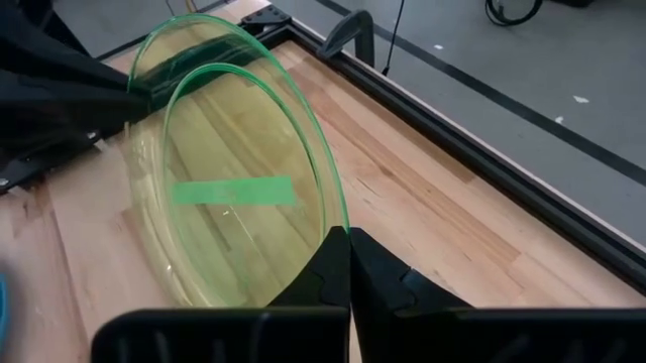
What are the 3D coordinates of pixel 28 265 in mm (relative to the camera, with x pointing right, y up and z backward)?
(-308, -87, -342)

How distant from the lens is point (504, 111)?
4.717 feet

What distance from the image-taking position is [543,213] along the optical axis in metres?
0.293

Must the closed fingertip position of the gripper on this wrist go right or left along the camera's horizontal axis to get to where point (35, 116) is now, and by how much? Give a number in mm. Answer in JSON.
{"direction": "left", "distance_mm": 148}

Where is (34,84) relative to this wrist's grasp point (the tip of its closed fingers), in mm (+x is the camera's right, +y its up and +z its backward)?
(-143, 65, -41)

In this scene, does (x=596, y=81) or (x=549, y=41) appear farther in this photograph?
(x=549, y=41)

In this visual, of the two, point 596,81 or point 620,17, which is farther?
point 620,17

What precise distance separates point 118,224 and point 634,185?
157.9cm

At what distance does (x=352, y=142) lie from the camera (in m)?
0.382

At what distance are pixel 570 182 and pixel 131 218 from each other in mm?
1424

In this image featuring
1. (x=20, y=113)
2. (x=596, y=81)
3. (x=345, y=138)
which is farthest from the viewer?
(x=596, y=81)

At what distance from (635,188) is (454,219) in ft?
4.316

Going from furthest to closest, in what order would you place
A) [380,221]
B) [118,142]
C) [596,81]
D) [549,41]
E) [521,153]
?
[549,41]
[596,81]
[521,153]
[118,142]
[380,221]

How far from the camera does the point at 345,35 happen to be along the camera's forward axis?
0.449 meters

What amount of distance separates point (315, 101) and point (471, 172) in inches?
8.29

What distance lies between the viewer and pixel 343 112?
411 mm

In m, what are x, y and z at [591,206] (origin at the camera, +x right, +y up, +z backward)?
(0.961, -0.080, -1.148)

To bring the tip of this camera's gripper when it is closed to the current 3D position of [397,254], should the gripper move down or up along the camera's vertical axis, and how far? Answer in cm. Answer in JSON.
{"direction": "down", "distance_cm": 4.7}

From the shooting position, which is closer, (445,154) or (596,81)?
(445,154)

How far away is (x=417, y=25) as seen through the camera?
188.3 centimetres

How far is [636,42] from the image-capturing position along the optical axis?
1559 millimetres

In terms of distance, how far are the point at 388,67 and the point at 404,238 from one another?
5.163 ft

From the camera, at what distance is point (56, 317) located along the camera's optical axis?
30.7 centimetres

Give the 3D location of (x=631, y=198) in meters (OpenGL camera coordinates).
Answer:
(1.097, -0.051, -1.146)

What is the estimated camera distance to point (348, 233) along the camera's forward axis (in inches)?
3.97

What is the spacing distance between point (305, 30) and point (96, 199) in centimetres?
36.6

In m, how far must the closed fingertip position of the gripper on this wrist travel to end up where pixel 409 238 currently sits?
0.213
